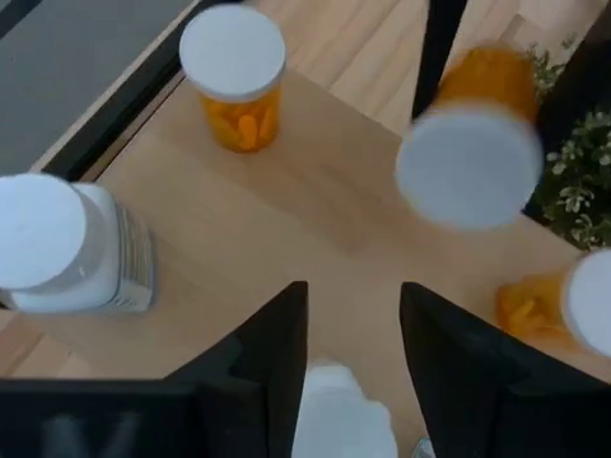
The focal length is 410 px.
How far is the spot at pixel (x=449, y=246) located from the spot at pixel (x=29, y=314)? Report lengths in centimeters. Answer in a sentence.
Between the spot at pixel (x=449, y=246) and the spot at pixel (x=29, y=314), the distance is 22.4 cm.
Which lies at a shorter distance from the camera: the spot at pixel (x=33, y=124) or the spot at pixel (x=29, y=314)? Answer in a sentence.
Of the two, the spot at pixel (x=33, y=124) and the spot at pixel (x=29, y=314), the one nearest the camera is the spot at pixel (x=29, y=314).
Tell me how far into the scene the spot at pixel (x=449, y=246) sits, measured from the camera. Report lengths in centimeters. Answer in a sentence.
From the viewpoint of this photo, the spot at pixel (x=449, y=246) is 23.3 cm away.
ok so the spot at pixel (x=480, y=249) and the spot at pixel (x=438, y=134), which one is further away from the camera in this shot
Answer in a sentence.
Between the spot at pixel (x=480, y=249) and the spot at pixel (x=438, y=134), the one lying at greater depth is the spot at pixel (x=480, y=249).
